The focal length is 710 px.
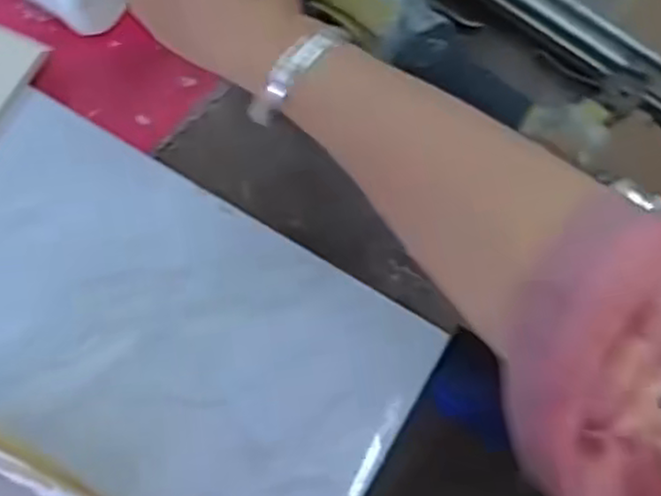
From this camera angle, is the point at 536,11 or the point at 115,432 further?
the point at 536,11

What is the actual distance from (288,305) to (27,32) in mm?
268

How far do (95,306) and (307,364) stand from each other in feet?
0.41

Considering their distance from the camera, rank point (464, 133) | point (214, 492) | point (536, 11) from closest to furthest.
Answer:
point (464, 133) → point (214, 492) → point (536, 11)

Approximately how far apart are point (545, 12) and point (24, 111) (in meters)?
0.34

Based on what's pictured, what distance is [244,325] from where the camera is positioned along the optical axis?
15.62 inches

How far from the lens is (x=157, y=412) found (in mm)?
382

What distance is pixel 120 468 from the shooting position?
37.2 cm

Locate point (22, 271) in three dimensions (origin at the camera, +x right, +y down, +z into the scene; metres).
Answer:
(-0.179, 0.014, 0.398)

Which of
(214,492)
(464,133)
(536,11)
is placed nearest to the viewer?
(464,133)

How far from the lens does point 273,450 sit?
37.8 centimetres

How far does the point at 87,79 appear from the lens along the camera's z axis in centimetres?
45.9

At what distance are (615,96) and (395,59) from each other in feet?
0.46

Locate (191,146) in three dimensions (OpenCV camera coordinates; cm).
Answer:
(-9.0, -6.5, 44.5)

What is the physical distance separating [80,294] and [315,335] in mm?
137

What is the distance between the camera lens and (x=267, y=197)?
17.40 inches

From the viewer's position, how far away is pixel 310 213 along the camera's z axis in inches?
17.45

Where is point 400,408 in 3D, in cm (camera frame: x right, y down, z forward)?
(3.6, 8.5, 38.7)

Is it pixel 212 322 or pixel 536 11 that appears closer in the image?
pixel 212 322

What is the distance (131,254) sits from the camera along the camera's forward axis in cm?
41.0

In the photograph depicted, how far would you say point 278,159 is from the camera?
44.5 cm

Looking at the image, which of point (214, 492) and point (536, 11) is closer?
point (214, 492)

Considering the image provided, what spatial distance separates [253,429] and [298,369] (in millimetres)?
40
